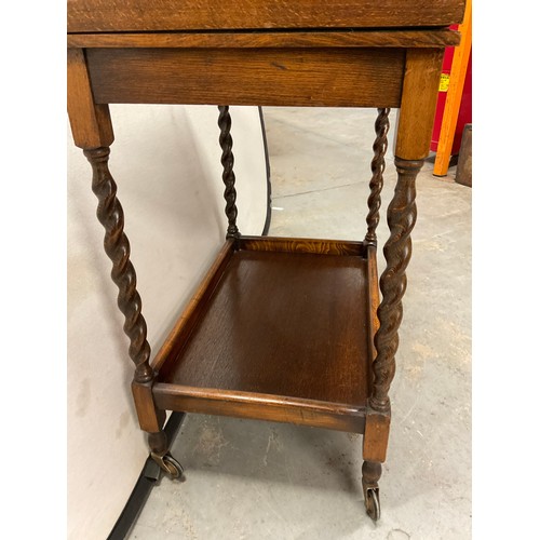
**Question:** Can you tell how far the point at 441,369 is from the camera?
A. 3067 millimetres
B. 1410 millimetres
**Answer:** B

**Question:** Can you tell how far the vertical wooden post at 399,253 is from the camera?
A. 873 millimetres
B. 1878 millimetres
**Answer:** A

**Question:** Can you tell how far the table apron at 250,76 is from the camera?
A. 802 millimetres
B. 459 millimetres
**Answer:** A

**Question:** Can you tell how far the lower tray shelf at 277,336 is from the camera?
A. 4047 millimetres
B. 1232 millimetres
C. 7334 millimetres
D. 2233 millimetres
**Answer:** B

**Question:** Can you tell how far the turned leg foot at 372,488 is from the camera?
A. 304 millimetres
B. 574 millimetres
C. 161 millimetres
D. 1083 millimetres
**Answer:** D

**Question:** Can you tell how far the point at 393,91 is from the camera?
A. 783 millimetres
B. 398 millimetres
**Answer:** A

